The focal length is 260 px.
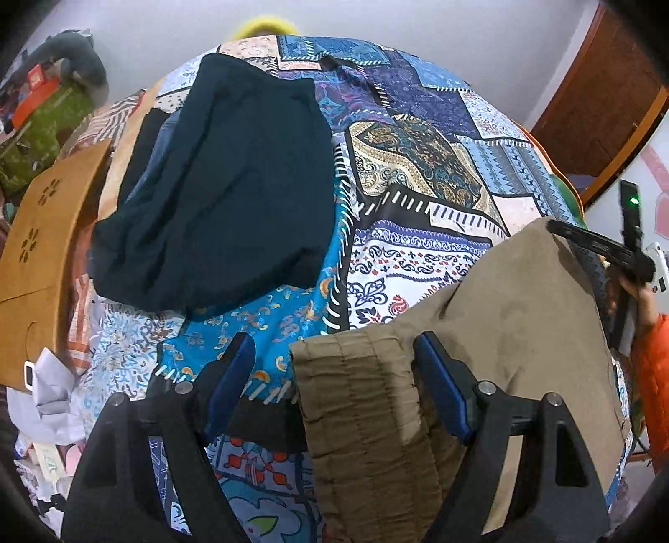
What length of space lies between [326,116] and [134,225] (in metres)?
0.33

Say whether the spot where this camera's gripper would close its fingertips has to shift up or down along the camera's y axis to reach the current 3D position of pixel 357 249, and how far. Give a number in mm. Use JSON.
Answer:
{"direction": "up", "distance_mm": 50}

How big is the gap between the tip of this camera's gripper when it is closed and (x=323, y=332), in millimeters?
32

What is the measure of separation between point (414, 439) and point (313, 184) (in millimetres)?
220

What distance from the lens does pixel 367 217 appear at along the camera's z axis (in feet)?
0.71

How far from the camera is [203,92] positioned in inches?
8.66

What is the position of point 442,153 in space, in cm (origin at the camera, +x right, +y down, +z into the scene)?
(13.1, -14.1, 27.4)

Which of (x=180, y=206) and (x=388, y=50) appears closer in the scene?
(x=180, y=206)

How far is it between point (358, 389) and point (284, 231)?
14.7 centimetres

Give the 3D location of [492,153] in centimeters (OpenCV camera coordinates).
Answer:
(28.8, -21.2, 37.2)

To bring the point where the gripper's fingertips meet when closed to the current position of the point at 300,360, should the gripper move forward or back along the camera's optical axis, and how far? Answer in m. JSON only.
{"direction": "back", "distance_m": 0.027}

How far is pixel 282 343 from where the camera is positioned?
0.16 meters

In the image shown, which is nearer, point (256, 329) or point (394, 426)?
point (394, 426)

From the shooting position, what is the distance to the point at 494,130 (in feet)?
1.27

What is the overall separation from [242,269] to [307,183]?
0.333 feet

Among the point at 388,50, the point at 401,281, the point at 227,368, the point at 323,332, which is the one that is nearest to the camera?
the point at 227,368

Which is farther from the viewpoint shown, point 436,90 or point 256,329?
point 436,90

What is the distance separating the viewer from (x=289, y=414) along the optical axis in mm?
122

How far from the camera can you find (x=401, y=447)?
0.267 feet

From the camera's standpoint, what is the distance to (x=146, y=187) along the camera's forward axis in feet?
0.64

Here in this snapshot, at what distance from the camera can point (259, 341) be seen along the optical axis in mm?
177

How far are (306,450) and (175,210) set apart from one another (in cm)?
22.3

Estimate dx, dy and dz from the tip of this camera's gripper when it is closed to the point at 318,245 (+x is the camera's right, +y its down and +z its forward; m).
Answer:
(-0.013, -0.052, 0.063)

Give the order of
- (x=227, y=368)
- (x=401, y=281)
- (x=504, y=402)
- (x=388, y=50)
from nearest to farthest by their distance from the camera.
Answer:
(x=504, y=402), (x=227, y=368), (x=401, y=281), (x=388, y=50)

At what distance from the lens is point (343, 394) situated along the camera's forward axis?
95 millimetres

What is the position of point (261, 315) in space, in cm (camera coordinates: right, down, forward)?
(-6.1, 3.9, 20.5)

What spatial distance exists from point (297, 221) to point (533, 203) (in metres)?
0.38
